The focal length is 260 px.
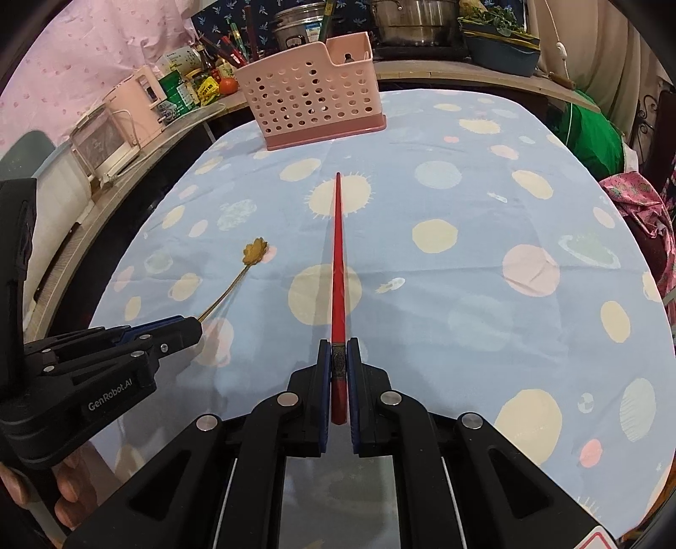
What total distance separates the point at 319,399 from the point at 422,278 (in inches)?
4.73

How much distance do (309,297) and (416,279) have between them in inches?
2.98

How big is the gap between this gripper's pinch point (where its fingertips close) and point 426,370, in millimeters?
51

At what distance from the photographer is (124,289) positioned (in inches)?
10.31

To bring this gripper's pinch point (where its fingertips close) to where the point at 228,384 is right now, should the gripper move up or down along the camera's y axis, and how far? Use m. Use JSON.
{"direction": "down", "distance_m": 0.033}

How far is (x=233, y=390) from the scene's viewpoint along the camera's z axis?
15.7cm

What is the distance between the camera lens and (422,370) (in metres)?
0.138

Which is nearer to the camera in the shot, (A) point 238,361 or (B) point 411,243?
(A) point 238,361

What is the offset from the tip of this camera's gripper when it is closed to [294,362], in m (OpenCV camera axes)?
(-0.030, 0.014, 0.031)

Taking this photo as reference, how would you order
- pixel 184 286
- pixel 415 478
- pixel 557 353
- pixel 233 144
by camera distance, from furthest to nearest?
pixel 233 144 → pixel 184 286 → pixel 557 353 → pixel 415 478

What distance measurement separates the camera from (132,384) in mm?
80

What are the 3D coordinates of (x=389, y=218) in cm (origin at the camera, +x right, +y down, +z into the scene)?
(4.1, -5.4, 21.0)

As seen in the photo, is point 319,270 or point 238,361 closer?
point 238,361

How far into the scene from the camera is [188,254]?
0.257 meters

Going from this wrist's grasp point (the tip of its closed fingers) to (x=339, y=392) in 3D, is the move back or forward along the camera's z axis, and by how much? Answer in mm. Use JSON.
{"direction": "back", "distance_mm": 22}

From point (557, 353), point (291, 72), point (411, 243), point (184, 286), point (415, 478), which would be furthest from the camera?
point (291, 72)

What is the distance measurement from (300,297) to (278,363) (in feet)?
0.167

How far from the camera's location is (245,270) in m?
0.216

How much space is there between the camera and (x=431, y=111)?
0.328 m

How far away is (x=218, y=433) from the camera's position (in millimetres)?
58

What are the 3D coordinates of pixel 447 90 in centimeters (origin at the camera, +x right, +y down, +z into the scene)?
(22.2, -39.7, 39.6)

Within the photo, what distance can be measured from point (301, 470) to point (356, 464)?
3.2 cm

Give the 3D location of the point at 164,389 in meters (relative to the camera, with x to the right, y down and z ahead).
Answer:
(-0.145, 0.087, 0.168)

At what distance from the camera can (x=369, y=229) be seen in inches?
8.19

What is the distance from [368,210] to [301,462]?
7.77 inches

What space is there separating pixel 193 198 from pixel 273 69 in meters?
0.219

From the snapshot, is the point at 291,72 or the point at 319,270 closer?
the point at 319,270
